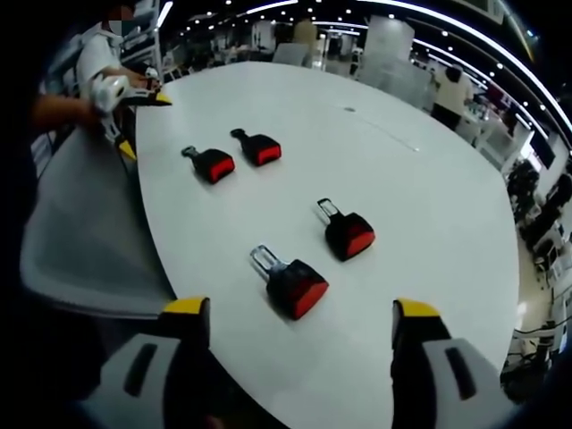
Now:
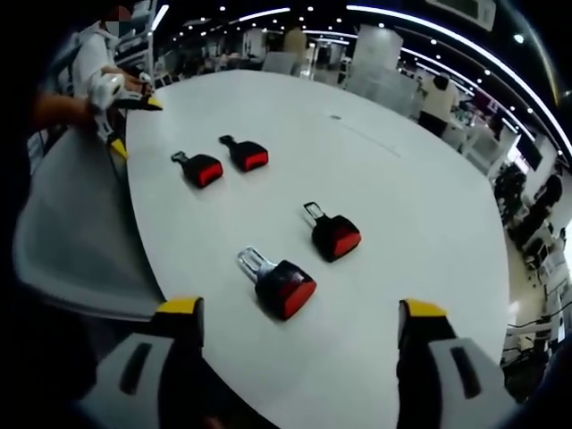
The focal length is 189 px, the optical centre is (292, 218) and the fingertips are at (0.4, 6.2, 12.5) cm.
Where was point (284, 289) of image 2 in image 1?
[296, 288]
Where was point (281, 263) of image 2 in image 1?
[294, 262]
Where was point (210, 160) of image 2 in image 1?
[221, 155]
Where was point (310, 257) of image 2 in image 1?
[323, 256]
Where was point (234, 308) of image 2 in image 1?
[245, 308]
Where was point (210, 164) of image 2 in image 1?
[221, 158]
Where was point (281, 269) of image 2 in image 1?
[293, 268]
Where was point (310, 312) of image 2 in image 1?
[322, 312]
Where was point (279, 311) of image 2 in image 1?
[290, 311]
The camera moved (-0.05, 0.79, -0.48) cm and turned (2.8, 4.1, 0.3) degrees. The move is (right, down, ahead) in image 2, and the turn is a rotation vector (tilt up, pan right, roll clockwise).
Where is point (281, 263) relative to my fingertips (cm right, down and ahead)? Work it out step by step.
Match in image 1: (294, 262)
Lens distortion: small
Corrected for the turn = (294, 262) rotated by (-2.8, -4.1, -0.3) degrees = (281, 272)
Disparity in y = 272 − 263 = 9 px, too small to triangulate
Depth ≈ 19.1 cm
Right of the camera = (x − centre x) × depth / focal length = (281 − 292) × 19.1 / 189 = -1.1 cm
Down from the camera = (y − centre y) × depth / focal length = (263 − 218) × 19.1 / 189 = 4.5 cm
From the fingertips = (right, down, depth) − fingertips = (-1.1, 4.5, 19.1) − (0.4, 6.2, 12.5) = (-1.5, -1.7, 6.6) cm
Between the fingers? no
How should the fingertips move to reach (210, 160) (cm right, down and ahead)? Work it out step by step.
Match in image 1: (221, 155)
Lens distortion: small
Corrected for the turn = (221, 155) rotated by (-2.8, -4.1, -0.3) degrees = (206, 164)
Disparity in x = 206 − 210 = -4 px, too small to triangulate
Depth ≈ 27.6 cm
Right of the camera ≈ -13.3 cm
Down from the camera ≈ -9.4 cm
From the fingertips = (right, down, depth) − fingertips = (-13.3, -9.4, 27.6) − (0.4, 6.2, 12.5) = (-13.7, -15.6, 15.1) cm
Between the fingers? no
